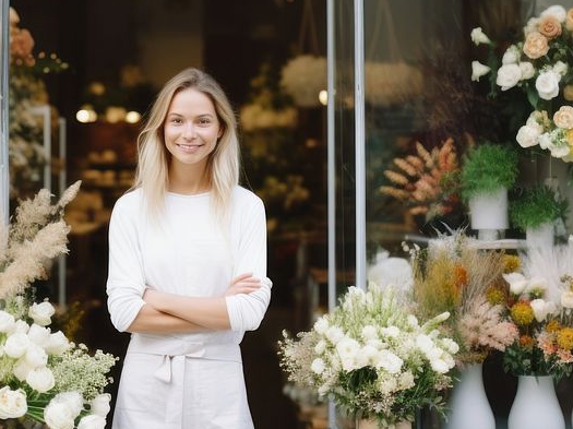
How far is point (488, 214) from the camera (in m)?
3.461
